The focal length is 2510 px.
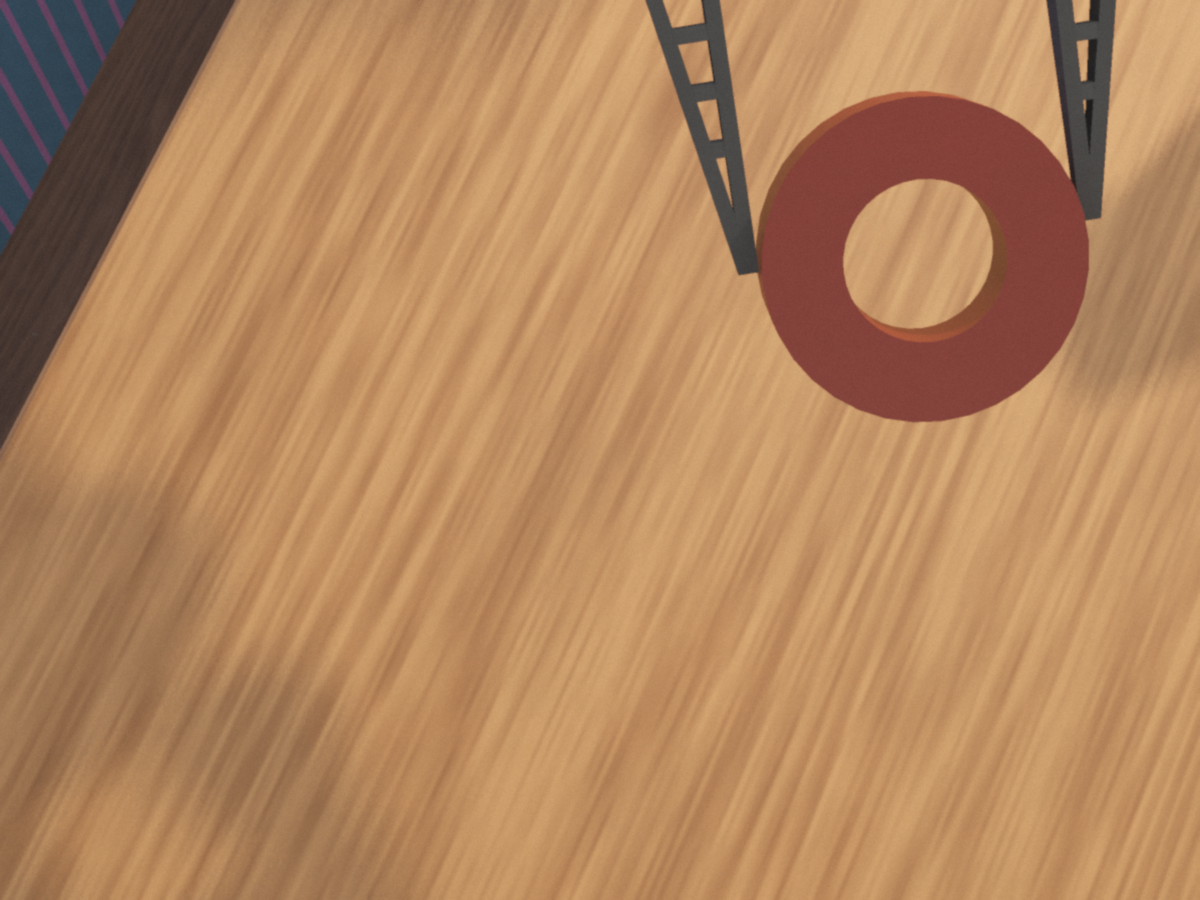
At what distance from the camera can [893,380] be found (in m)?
0.495

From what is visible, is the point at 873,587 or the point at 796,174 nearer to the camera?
the point at 796,174

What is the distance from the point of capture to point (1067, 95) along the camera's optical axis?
0.489 m

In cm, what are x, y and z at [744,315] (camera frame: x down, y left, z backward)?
(-3.6, -3.9, -68.2)

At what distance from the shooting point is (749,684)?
65.6cm

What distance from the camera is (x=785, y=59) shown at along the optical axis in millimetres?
701

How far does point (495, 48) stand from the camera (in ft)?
2.301

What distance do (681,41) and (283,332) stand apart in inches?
8.82

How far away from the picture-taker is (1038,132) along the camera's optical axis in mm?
696

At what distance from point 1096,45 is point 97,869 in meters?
0.331

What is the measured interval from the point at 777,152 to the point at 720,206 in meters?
0.204

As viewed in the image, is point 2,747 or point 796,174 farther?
point 2,747

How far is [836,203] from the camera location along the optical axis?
1.601 ft

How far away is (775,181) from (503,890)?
0.226m

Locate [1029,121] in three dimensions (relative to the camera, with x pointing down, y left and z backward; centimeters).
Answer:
(-9.1, -11.9, -69.6)

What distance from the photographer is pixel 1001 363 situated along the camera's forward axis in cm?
49.4

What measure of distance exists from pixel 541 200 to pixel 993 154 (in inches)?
8.81

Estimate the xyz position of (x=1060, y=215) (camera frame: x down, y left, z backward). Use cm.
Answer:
(-4.6, -9.0, -48.8)

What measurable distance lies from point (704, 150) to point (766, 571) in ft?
0.643

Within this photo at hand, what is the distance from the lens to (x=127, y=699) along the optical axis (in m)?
0.654
